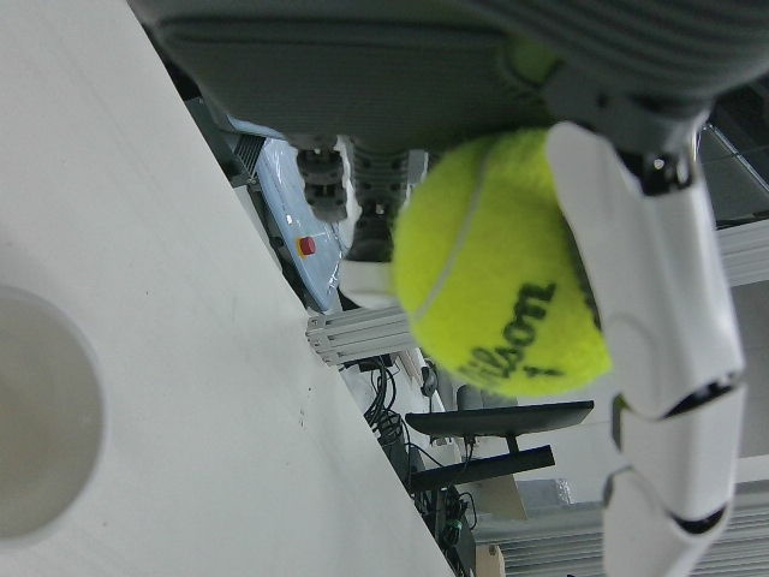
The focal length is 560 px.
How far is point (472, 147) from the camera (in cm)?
8.4
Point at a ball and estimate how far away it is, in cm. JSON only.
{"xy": [489, 277], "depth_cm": 8.0}
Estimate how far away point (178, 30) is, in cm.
7.2
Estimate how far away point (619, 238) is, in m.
0.071
